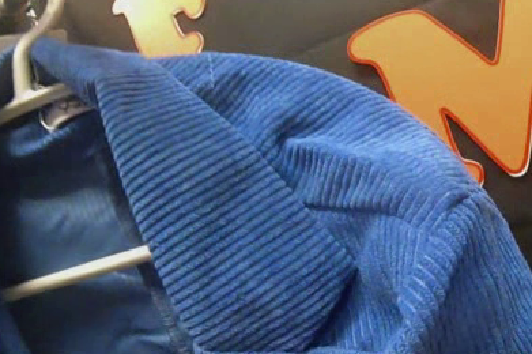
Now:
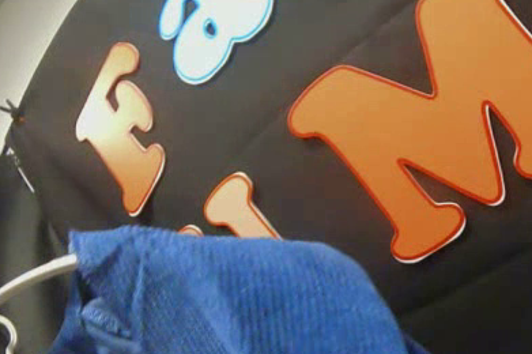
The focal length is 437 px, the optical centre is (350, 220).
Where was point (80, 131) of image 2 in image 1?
[119, 4]
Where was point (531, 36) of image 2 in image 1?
out of view
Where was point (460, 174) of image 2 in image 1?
[493, 139]
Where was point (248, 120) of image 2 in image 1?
[306, 32]
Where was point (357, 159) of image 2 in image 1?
[400, 100]
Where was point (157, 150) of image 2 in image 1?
[196, 38]
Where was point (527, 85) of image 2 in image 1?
out of view
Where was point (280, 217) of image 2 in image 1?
hidden
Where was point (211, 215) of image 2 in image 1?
hidden
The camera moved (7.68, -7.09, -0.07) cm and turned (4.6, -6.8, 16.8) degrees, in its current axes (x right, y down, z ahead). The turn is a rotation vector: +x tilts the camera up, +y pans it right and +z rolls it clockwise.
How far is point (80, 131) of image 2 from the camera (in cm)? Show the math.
Match in image 1: (119, 4)
Lens distortion: too large to triangulate
Depth by eye: about 76.0 cm
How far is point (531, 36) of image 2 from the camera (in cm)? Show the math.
Match in image 1: out of view, so can't triangulate
Depth by eye: about 47.0 cm
